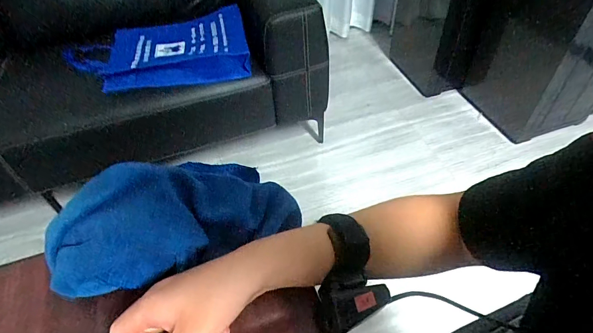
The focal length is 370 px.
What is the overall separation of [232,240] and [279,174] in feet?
3.688

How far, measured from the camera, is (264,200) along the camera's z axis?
371 mm

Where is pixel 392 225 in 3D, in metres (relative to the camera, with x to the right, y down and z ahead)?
(0.096, 0.059, 0.374)

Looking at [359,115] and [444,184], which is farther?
[359,115]

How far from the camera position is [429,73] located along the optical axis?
1.259 metres

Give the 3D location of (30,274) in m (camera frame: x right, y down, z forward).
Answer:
(-0.264, 0.108, 0.370)

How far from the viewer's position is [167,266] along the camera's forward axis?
1.117ft

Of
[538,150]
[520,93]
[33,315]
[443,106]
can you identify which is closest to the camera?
[33,315]

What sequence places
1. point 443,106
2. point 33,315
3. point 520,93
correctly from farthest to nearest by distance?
point 443,106 > point 520,93 > point 33,315

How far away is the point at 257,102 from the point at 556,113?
1.159 m

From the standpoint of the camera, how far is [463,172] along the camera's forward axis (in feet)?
4.903

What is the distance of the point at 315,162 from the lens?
1519 millimetres

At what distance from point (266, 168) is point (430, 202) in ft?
3.624

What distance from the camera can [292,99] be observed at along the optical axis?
4.943 ft

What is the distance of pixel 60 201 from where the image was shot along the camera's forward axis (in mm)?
1435

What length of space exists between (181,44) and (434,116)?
1.106 metres

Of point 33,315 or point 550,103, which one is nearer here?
point 33,315

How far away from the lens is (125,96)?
4.210 ft

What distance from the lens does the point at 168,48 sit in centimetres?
131.4

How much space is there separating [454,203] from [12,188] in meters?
1.607

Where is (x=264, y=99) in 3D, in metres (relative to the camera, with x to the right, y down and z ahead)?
(-0.122, -0.256, 1.414)

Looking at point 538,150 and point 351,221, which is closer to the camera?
point 351,221

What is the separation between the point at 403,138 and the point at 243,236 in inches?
53.65
